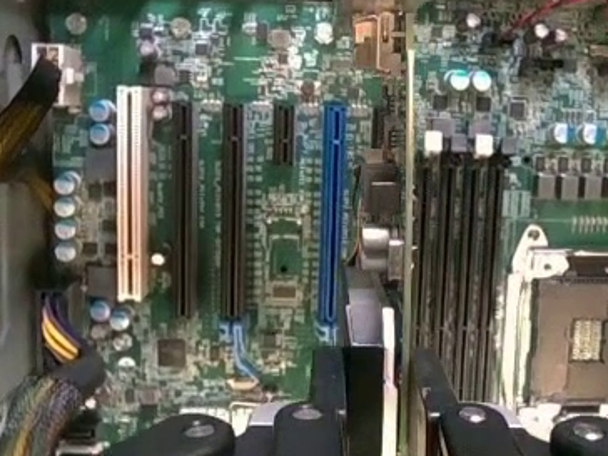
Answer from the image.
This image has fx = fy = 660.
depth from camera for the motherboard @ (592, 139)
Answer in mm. 267 mm, roughly.
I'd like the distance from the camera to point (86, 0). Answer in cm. It's 26.3 cm away.
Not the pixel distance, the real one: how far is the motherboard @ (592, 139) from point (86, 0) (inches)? Looks like 8.5 in.
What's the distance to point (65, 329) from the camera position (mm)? It's about 249 mm away.
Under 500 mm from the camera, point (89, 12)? yep
